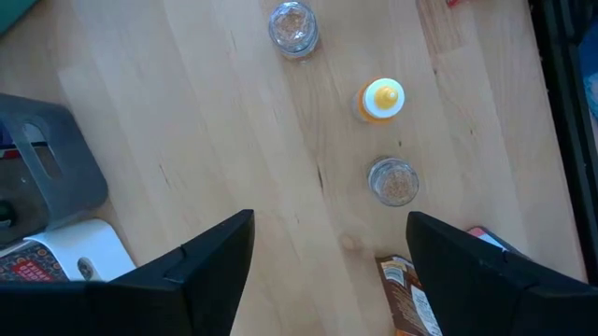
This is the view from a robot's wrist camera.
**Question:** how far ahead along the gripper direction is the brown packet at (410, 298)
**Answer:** 112 millimetres along the approach axis.

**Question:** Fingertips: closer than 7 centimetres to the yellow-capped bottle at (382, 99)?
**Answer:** No.

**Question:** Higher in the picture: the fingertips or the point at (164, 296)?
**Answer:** In the picture, the fingertips appear higher than the point at (164, 296).

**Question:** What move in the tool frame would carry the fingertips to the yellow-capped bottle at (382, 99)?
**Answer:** It's 44 millimetres right, 31 millimetres up and 113 millimetres forward.

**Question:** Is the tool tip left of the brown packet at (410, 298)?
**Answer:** Yes.

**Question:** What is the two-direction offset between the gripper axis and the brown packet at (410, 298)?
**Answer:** The in-plane displacement from the gripper axis to the brown packet at (410, 298) amounts to 84 millimetres right and 138 millimetres down.

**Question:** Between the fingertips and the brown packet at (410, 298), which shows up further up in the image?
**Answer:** In the image, the fingertips appear further up.

